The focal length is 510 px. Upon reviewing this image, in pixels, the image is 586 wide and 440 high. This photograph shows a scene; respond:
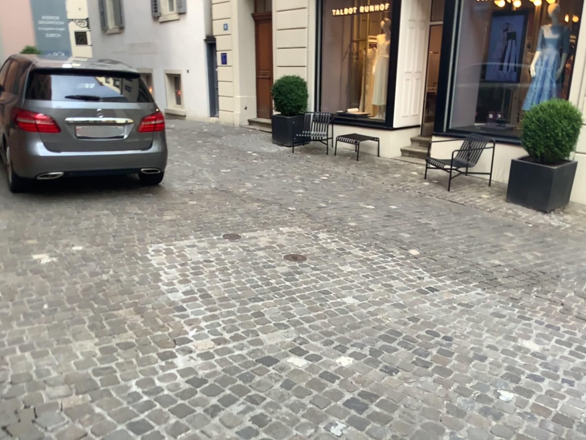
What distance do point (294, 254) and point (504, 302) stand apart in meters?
1.76

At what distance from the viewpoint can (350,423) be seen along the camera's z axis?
2233 millimetres

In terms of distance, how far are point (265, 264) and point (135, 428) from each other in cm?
227

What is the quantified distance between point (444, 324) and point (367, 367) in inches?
36.3

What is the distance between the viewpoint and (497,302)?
393 cm

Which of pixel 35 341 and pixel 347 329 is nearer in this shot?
pixel 35 341

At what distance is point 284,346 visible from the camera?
114 inches

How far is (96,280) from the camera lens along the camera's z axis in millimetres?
3569

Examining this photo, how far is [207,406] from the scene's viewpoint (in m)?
2.25

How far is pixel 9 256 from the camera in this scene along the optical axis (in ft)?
12.6

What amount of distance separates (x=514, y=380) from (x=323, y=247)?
2.35 m

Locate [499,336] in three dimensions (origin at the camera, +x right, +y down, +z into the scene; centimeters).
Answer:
(134, 75, 330)

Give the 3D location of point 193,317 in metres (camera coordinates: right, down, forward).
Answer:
(-0.62, 0.61, 3.15)

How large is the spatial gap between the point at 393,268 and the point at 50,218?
3320 mm

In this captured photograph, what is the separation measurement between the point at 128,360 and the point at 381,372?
4.34ft

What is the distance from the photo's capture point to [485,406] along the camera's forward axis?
8.15 feet

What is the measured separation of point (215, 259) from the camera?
4.23 m

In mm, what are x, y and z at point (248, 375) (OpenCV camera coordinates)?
(-223, 781, 2545)

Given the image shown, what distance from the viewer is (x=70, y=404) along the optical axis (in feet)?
7.09
